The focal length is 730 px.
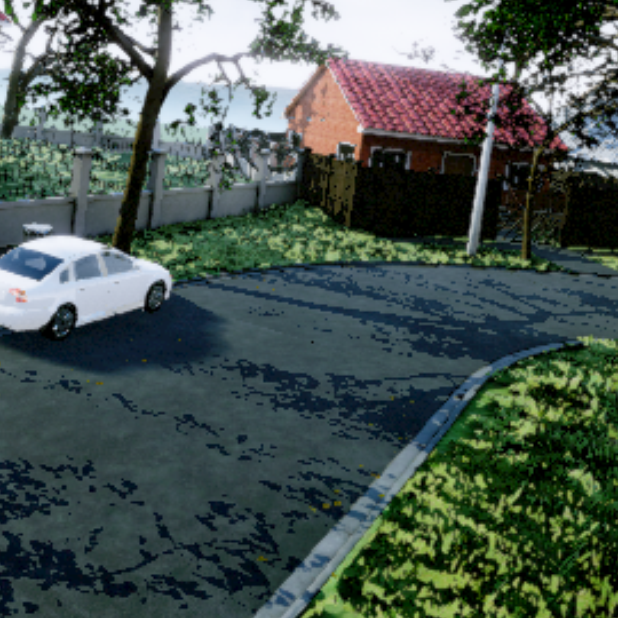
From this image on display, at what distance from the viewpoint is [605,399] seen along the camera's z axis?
45.7 feet

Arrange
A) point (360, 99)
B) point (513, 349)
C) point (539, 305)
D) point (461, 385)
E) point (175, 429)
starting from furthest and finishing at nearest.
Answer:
point (360, 99) > point (539, 305) > point (513, 349) > point (461, 385) > point (175, 429)

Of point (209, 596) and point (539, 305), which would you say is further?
point (539, 305)

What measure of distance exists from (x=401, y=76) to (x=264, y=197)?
12129 mm

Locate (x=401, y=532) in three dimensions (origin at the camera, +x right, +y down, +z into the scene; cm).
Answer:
(88, 224, 870)

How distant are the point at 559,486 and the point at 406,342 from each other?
5669mm

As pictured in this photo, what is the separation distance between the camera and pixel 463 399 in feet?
43.1

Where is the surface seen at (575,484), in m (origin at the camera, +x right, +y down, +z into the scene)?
(3.24, 2.05, 10.70)

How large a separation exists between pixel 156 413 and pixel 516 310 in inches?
480

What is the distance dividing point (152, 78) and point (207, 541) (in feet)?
41.4

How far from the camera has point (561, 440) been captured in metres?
11.7

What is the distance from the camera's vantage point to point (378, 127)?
107ft

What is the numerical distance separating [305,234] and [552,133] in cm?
915

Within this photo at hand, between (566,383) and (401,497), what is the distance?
19.7 ft

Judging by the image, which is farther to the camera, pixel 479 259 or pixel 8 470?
pixel 479 259

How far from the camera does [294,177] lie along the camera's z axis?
32768 mm

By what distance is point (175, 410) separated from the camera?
35.0 ft

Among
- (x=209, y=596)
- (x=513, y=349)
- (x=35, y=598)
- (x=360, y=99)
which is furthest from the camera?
(x=360, y=99)

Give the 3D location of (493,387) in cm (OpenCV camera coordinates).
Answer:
(308, 121, 1416)

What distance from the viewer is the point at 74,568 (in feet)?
23.3

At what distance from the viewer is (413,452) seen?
11.0m

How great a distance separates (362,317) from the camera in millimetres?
17099

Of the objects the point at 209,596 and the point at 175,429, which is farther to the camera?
the point at 175,429
